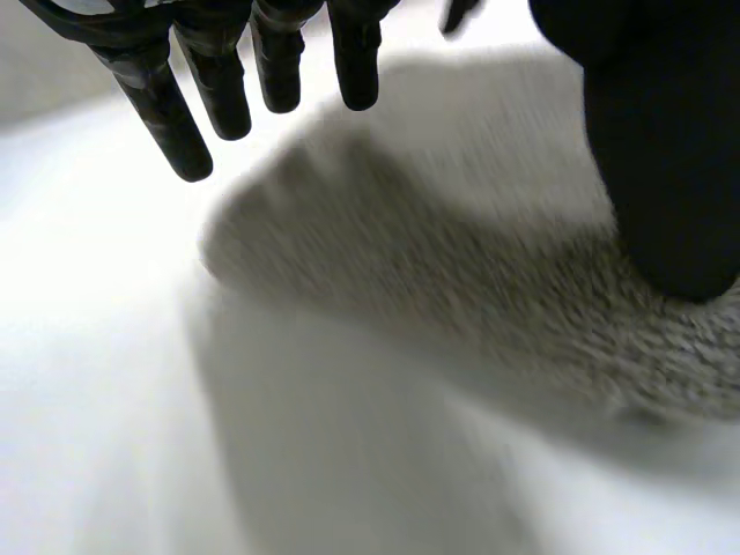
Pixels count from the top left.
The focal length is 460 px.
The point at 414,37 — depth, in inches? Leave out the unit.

19.8

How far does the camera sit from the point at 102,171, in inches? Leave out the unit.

14.1

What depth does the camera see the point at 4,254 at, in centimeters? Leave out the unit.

29.1

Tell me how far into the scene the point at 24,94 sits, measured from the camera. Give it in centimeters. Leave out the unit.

55.0

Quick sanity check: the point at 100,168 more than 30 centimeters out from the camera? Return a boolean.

True

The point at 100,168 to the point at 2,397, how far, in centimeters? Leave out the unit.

21.0

